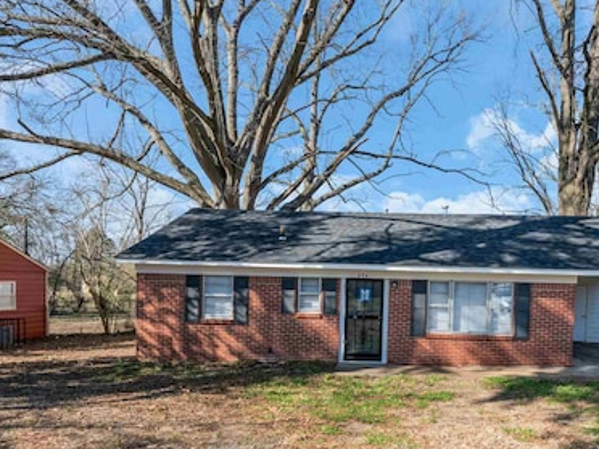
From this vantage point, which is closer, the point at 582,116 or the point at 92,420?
the point at 92,420

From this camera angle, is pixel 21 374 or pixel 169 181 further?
pixel 169 181

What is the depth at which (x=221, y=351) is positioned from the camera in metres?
11.5

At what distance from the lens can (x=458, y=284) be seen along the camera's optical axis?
1071cm

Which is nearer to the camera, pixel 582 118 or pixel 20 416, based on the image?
pixel 20 416

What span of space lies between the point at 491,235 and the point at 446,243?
1.46 m

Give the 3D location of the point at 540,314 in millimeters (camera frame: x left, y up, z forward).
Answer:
(-5520, -2065, 10325)

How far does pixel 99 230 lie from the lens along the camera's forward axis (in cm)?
2177

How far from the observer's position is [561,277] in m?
10.1

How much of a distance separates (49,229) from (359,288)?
75.3 ft

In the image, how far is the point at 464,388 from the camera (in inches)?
331

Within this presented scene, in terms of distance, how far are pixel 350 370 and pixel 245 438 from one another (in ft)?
14.9

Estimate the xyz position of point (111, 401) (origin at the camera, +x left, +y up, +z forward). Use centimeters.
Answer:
(275, -267, 768)

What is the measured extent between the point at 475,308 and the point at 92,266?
1523cm

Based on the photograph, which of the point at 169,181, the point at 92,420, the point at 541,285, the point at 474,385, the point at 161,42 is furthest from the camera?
the point at 169,181

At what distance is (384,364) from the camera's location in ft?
35.4

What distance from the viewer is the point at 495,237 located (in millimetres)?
11925

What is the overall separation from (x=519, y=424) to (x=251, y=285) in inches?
264

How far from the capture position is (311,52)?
14407mm

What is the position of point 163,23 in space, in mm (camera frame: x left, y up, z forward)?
(3649, 5563, 13992)

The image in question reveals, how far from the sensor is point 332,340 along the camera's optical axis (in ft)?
36.6

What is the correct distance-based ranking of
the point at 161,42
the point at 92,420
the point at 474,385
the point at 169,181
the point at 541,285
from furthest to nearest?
the point at 169,181 > the point at 161,42 > the point at 541,285 > the point at 474,385 > the point at 92,420

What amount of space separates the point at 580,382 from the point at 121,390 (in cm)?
832
